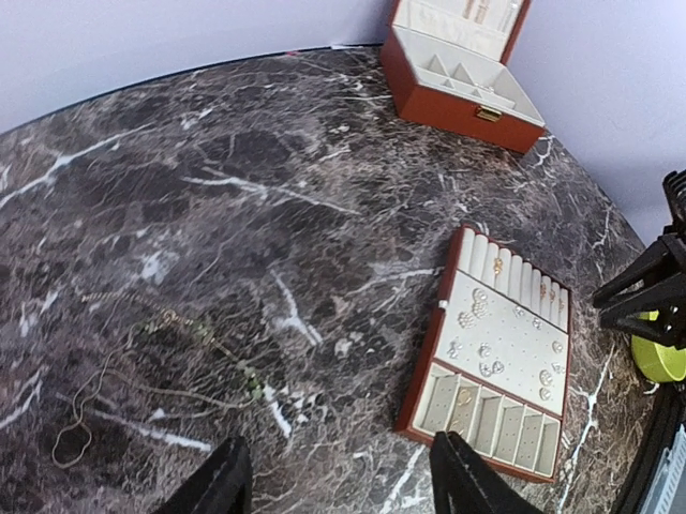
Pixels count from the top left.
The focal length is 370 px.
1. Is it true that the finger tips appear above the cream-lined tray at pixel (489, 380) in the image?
no
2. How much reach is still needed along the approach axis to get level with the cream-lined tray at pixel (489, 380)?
5.6in
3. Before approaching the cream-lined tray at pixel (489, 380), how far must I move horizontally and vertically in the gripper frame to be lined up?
4.8in right / 4.4in down
